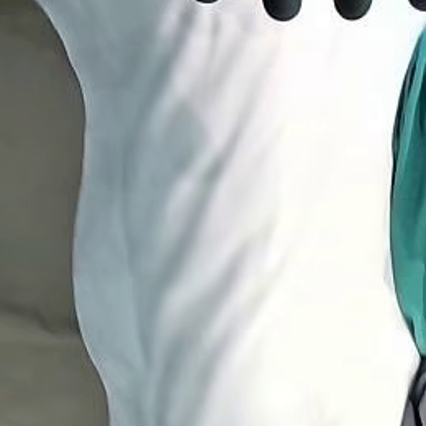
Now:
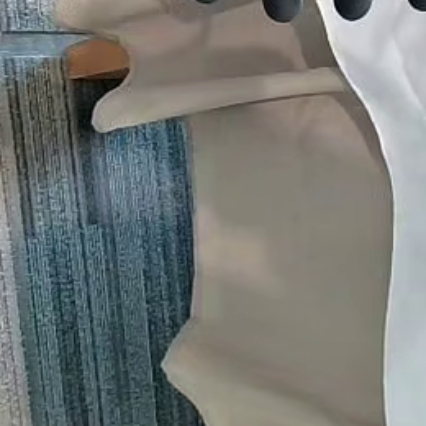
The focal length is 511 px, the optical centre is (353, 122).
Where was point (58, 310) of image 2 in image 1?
out of view
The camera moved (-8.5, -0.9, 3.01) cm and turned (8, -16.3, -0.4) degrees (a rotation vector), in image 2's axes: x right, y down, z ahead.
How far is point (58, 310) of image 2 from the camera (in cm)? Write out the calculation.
In image 1: out of view, so can't triangulate
Depth by eye ≈ 49.3 cm
